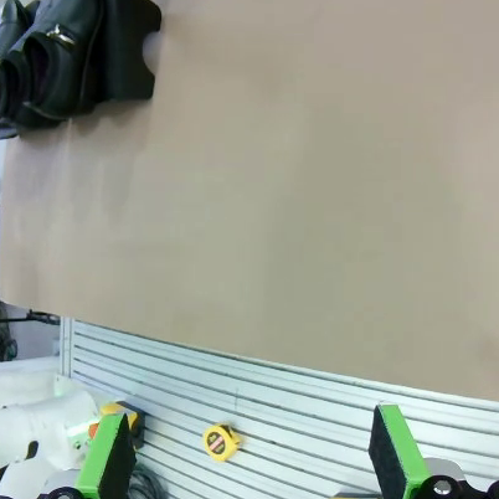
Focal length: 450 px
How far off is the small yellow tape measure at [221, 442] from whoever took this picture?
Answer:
Estimated at 71.2 centimeters.
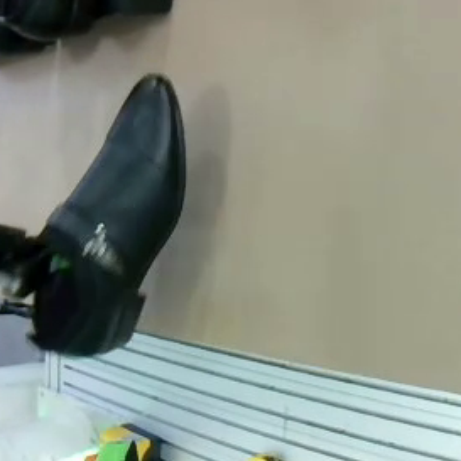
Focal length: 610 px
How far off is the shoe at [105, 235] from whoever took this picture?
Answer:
Estimated at 51.5 centimeters.
